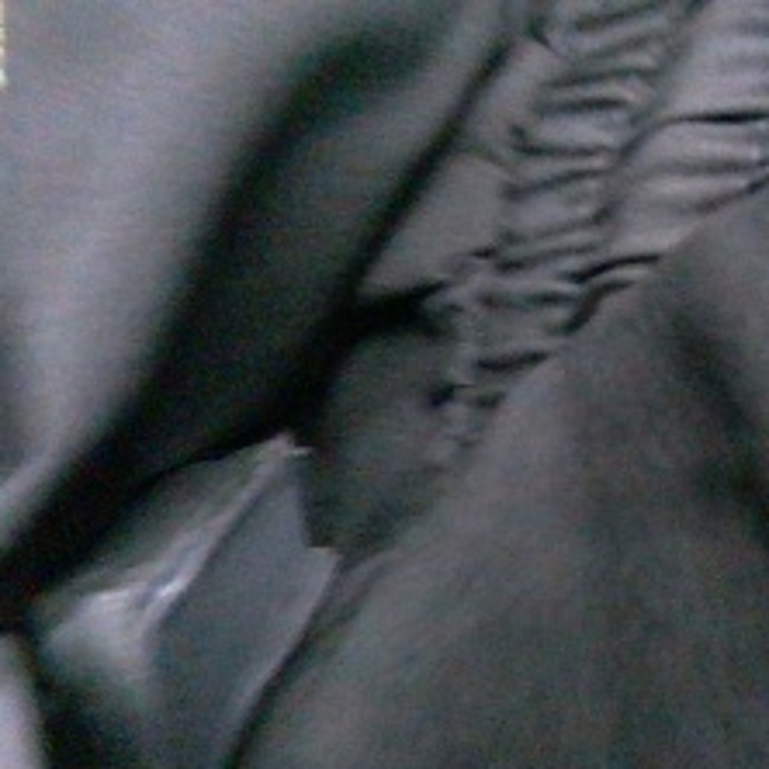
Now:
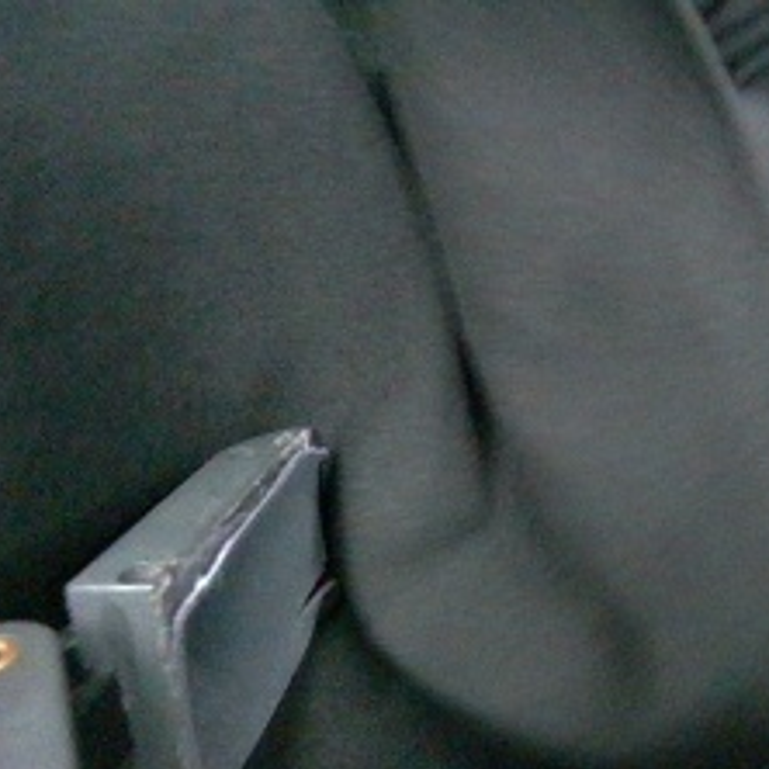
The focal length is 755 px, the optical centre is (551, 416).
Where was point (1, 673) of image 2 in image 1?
on the gripper
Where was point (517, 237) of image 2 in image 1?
out of view
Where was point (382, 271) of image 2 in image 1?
out of view
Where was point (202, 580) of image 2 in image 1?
moved
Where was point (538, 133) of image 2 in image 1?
out of view
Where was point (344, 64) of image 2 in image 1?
out of view
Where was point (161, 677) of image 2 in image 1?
moved
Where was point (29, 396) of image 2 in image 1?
out of view
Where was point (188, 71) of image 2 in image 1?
out of view
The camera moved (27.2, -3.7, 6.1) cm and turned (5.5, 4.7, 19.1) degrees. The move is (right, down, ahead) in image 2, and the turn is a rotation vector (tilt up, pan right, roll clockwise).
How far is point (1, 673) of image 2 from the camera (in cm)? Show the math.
Same point in image 1: it moves with the camera, so can't triangulate
Estimated depth ~ 6.3 cm
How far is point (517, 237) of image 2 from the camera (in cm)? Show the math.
Same point in image 1: out of view, so can't triangulate
Estimated depth ~ 9.4 cm
